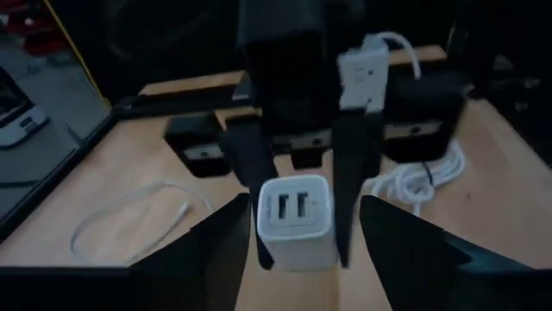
Depth reading at the white charger block at (296,230)?
A. 24.1 inches B. 7.9 inches C. 13.8 inches D. 4.6 inches
D
Relative to the gripper, how far over to the left or right is the white charger block at (296,230)? Measure in inches.
left 0.1 inches
